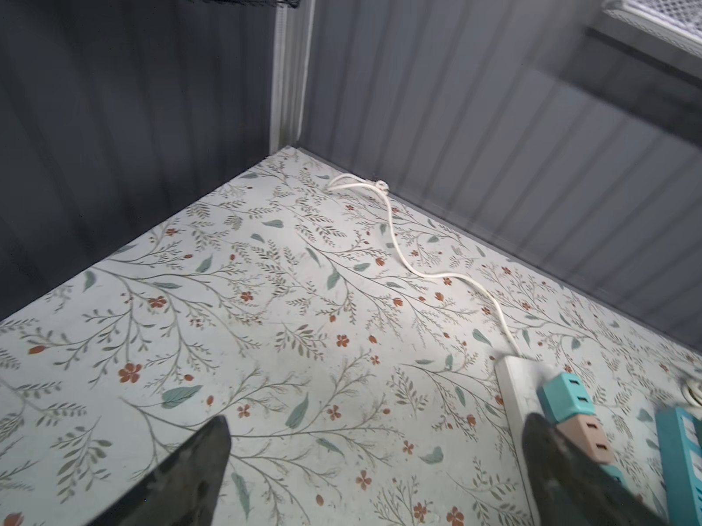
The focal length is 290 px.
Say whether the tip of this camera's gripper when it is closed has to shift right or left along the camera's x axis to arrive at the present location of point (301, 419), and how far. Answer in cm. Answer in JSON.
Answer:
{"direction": "left", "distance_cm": 5.5}

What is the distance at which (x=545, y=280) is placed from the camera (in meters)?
0.54

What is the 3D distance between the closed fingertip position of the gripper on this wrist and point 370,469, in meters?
0.23

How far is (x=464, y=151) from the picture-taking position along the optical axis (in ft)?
1.77

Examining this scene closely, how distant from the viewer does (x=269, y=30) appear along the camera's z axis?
19.91 inches

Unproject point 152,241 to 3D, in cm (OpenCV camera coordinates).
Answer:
(-24.8, -2.5, 39.6)

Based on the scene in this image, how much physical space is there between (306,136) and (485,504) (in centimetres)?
65.9

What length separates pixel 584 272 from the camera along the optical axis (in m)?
0.56

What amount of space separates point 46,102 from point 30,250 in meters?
0.14

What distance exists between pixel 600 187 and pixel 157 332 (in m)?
0.67

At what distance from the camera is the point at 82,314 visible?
320 millimetres

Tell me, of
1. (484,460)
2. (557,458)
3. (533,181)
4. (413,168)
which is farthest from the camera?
(413,168)

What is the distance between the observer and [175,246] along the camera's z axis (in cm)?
40.0

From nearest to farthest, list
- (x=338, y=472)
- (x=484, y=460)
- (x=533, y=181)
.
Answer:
(x=338, y=472), (x=484, y=460), (x=533, y=181)

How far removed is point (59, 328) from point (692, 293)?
3.062ft

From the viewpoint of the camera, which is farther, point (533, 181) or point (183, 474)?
point (533, 181)

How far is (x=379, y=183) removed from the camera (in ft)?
2.01

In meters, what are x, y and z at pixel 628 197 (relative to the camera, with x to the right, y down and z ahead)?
(0.472, -0.104, 0.462)

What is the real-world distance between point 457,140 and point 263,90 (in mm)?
367

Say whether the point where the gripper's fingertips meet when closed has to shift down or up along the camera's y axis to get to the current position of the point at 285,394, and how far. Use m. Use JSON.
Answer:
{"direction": "down", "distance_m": 0.076}

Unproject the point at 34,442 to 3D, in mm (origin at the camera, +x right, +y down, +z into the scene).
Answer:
(-243, 130, 251)

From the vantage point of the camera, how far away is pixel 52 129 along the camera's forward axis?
1.009 feet

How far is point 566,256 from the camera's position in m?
0.56

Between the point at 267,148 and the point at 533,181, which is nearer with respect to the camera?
the point at 533,181

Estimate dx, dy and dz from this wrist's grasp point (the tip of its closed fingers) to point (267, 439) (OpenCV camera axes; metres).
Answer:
(-0.083, 0.102, 0.188)

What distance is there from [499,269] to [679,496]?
0.35 m

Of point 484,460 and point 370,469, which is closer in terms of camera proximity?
point 370,469
